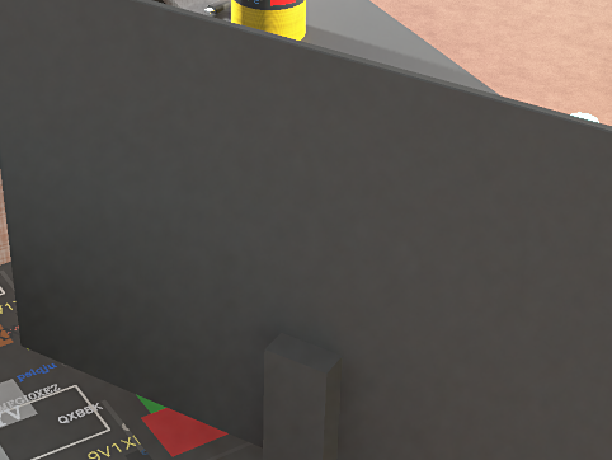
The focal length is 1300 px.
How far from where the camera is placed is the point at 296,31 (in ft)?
4.278

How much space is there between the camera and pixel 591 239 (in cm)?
83.5

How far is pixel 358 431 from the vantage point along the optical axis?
1.028 m

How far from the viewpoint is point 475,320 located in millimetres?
915

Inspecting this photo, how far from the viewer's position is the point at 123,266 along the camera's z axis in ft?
3.535

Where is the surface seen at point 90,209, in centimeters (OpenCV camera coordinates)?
(-17.6, -1.7, 106.5)

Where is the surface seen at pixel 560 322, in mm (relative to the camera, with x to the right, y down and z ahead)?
(173, 62, 878)

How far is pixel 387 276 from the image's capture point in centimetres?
93.7

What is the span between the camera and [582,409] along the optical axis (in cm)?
90.4

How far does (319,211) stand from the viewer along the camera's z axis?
0.941m

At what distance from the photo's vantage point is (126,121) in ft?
3.270

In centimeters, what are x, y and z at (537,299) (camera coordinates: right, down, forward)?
(15.7, 4.7, 87.9)
